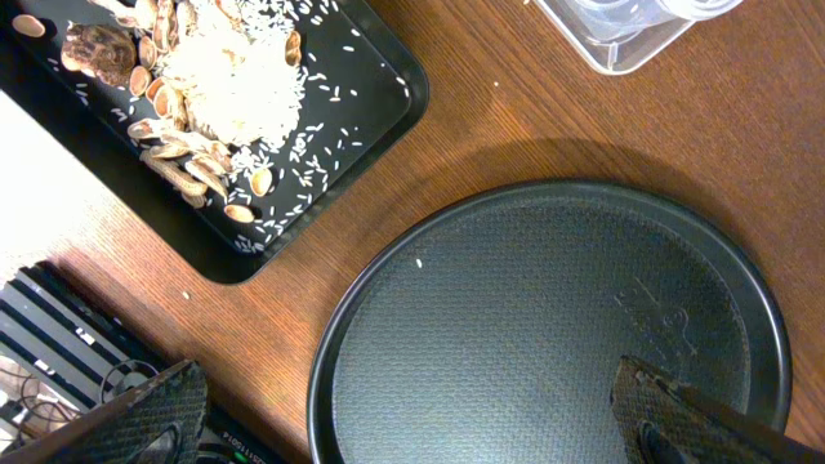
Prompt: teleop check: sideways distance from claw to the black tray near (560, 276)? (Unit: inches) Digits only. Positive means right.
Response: 4.3

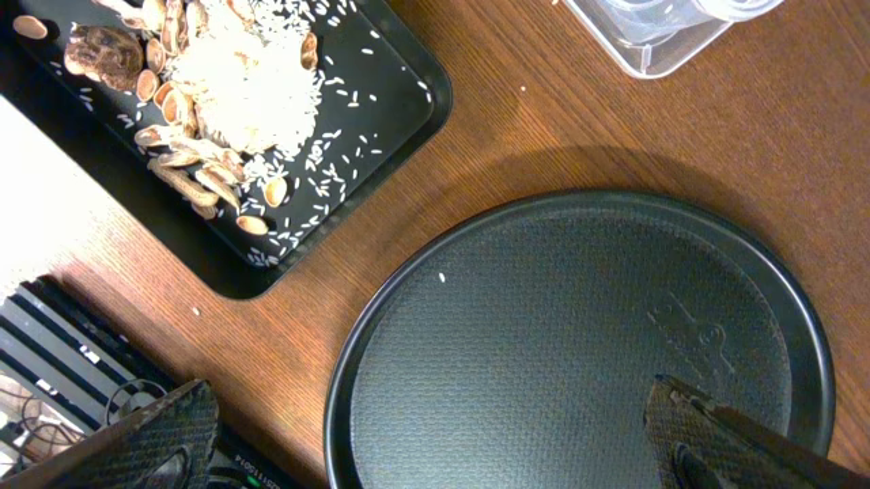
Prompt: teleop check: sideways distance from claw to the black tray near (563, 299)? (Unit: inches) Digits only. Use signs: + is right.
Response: 3.5

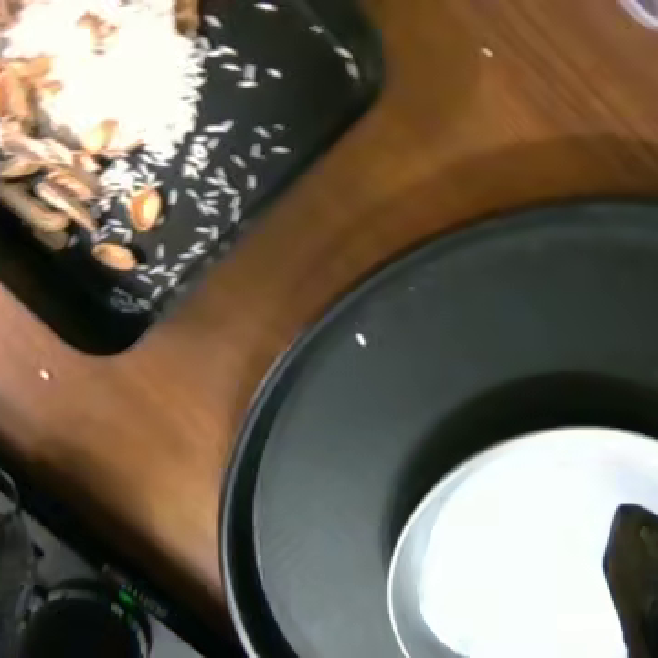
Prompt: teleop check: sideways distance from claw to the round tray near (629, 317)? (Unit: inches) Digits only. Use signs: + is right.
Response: 6.0

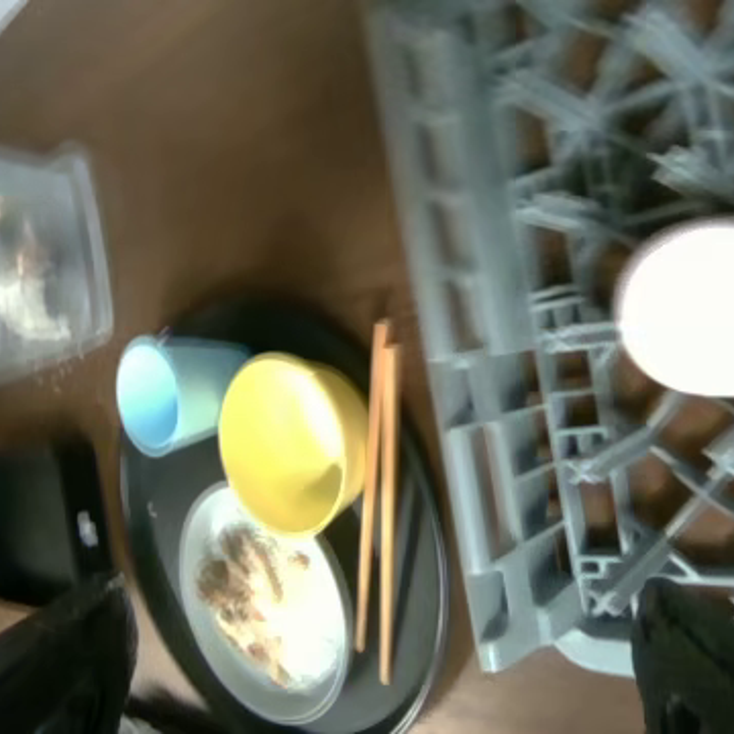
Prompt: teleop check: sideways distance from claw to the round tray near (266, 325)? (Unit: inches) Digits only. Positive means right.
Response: -3.5

